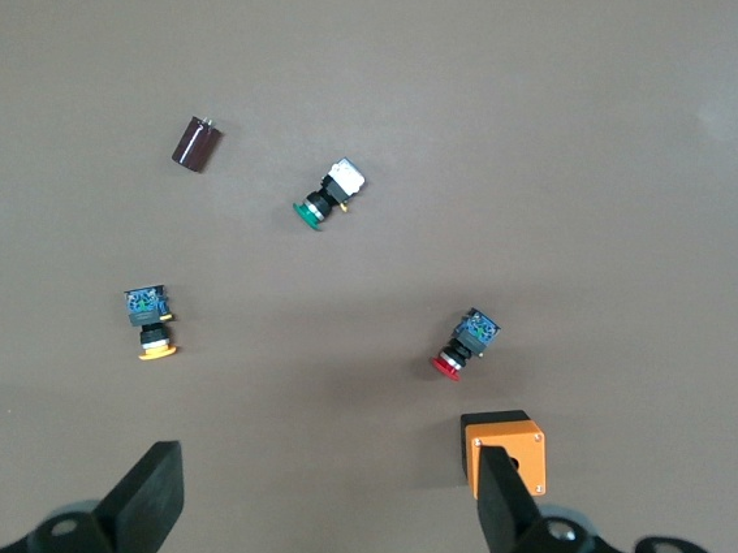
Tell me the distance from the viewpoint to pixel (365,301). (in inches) Approximately 22.5 inches.
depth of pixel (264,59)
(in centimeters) Approximately 53.5 centimeters.
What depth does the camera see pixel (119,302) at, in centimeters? Approximately 56.8 centimeters.
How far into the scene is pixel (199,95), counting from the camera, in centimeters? Approximately 53.9 centimeters.
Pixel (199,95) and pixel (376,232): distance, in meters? Approximately 0.242 meters.
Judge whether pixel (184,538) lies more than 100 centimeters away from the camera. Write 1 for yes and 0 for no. 0
